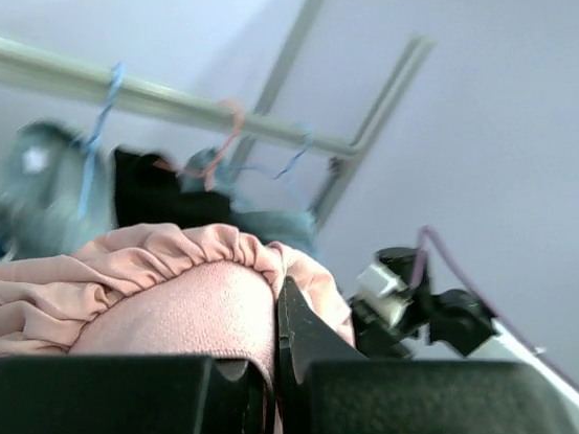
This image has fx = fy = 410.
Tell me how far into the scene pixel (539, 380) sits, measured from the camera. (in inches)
Roughly 1.3in.
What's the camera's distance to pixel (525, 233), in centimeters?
Roughly 75.3cm.
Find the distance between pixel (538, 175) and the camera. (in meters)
Roughly 0.739m.
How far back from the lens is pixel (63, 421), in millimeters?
Roughly 30mm.
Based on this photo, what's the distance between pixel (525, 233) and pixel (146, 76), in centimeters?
Roughly 78.1cm.
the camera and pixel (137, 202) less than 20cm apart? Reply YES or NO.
NO.
